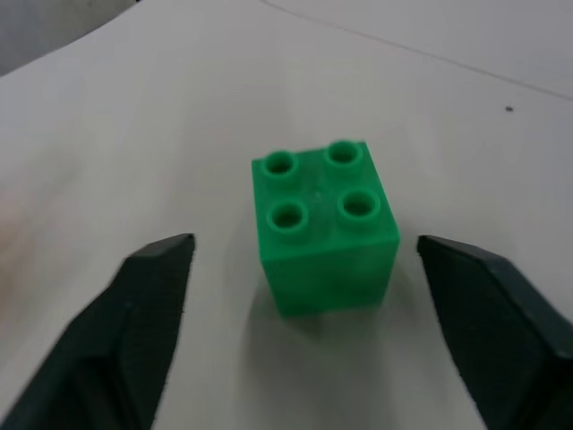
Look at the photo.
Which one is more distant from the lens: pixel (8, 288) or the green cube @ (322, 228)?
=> pixel (8, 288)
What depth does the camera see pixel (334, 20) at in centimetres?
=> about 22.3 cm
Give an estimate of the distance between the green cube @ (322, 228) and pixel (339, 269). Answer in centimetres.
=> about 1.2 cm
